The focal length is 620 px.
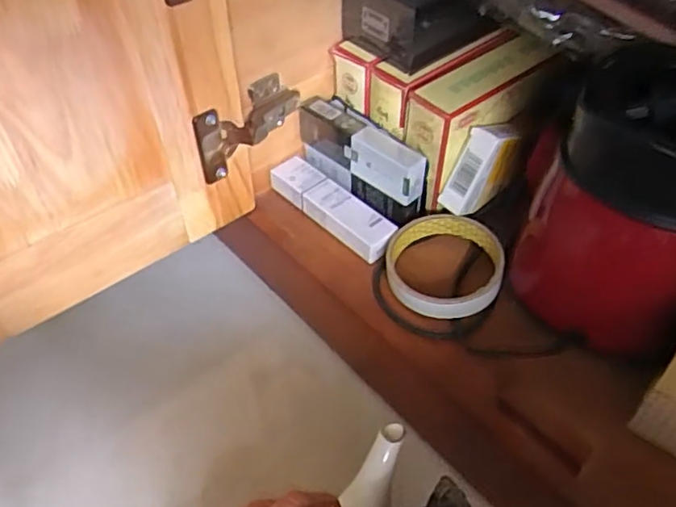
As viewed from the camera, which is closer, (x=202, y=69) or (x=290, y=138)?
(x=202, y=69)

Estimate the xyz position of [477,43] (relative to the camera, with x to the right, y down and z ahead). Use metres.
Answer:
(0.109, -0.164, 0.482)

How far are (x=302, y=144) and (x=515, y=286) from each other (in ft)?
0.713

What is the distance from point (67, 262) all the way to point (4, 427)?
0.225 metres

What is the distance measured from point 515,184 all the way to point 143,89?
0.281 m

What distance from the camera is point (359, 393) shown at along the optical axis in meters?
0.516

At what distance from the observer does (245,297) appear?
559mm

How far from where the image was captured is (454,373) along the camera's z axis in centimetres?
40.5

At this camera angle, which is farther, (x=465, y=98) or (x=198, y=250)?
(x=198, y=250)

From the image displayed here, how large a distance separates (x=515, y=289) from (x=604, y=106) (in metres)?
0.141

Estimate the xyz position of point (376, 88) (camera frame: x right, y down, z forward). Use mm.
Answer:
(29, -126, 469)

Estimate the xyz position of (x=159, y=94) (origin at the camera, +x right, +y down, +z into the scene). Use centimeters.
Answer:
(-11.6, -10.3, 39.9)

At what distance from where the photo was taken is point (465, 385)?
0.399 m

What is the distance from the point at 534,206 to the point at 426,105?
0.104 m

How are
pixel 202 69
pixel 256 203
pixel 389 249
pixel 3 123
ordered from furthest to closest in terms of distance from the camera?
1. pixel 256 203
2. pixel 389 249
3. pixel 202 69
4. pixel 3 123

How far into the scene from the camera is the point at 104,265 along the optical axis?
44.3 cm

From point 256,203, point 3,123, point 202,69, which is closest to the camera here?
point 3,123

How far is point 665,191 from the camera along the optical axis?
31.8cm

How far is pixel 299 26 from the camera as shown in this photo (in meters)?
0.448

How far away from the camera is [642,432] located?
36.0 centimetres

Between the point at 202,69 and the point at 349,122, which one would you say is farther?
the point at 349,122

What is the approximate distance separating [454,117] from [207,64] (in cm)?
17.1

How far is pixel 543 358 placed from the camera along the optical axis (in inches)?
15.48
